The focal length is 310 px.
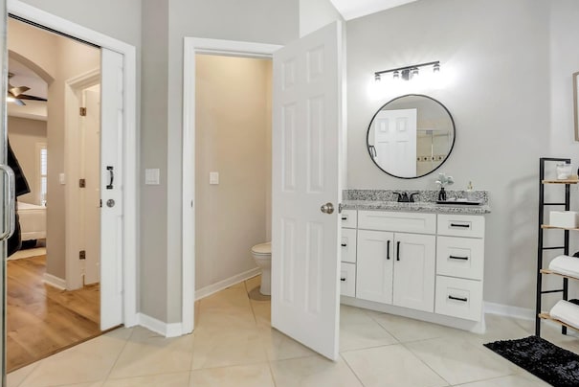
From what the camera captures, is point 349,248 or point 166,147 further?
point 349,248

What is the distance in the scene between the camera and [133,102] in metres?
2.21

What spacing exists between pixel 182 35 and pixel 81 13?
23.6 inches

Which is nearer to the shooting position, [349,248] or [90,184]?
[349,248]

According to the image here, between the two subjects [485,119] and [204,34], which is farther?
[485,119]

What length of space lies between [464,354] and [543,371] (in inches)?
14.9

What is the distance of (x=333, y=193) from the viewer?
71.5 inches

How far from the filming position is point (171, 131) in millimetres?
2144

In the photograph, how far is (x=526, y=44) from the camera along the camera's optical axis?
2.44 metres

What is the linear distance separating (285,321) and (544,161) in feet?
7.00

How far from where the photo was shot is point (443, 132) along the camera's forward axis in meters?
2.77

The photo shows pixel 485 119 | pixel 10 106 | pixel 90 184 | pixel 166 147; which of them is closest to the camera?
pixel 166 147

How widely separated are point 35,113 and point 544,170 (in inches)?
310

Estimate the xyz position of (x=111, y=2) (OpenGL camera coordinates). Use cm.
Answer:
(-120, 129, -208)

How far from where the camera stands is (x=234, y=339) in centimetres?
211

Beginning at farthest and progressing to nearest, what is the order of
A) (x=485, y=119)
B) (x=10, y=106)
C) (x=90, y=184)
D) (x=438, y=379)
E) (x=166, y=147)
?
(x=10, y=106) → (x=90, y=184) → (x=485, y=119) → (x=166, y=147) → (x=438, y=379)

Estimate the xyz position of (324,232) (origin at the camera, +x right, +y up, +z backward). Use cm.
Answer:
(21, -23, -189)

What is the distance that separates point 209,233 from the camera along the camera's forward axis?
300 cm

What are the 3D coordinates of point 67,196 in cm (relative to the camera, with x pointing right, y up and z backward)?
(-214, -3, -300)

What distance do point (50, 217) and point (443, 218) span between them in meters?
3.65

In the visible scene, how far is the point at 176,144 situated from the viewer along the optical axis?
2147mm

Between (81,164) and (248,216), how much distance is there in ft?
5.67

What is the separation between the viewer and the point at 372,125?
121 inches
